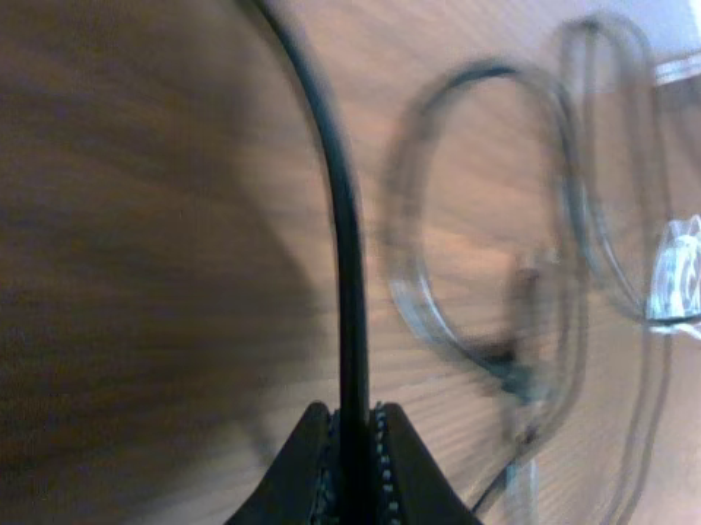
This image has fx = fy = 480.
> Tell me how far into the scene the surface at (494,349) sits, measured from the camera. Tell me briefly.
The depth is 7.0 in.
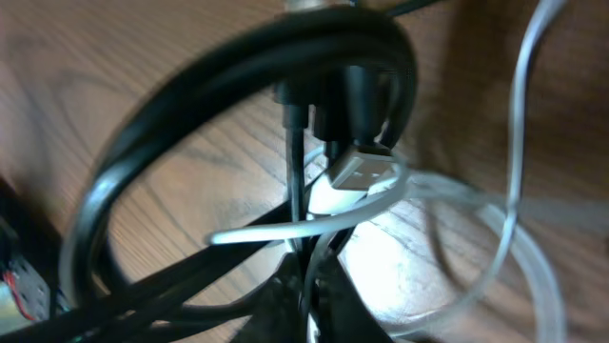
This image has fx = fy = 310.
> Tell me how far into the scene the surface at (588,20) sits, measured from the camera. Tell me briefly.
The depth is 4.0 in.
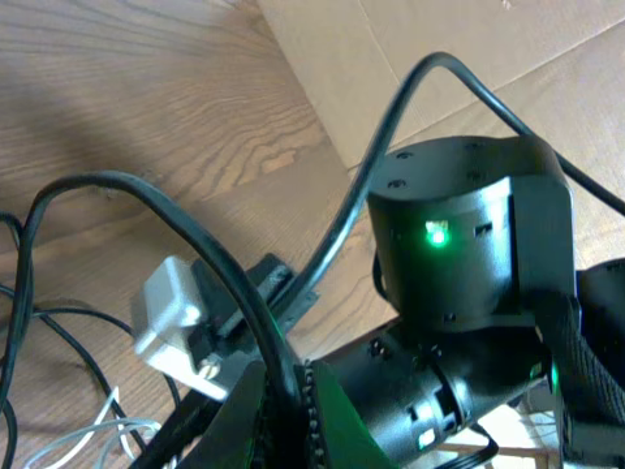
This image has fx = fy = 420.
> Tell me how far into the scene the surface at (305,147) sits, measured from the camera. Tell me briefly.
The depth is 30.0 in.
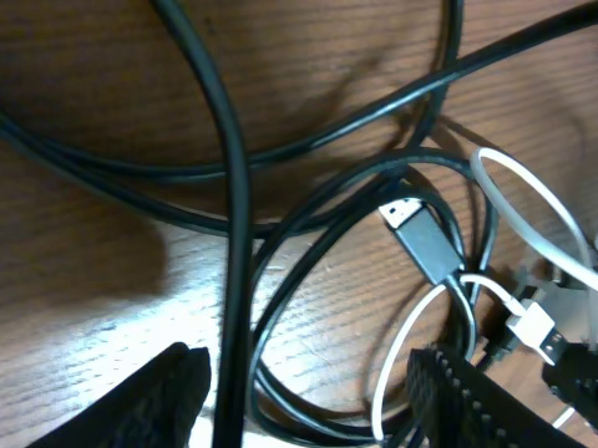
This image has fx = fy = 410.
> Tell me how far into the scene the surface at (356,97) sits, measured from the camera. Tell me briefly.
The depth is 4.7 in.
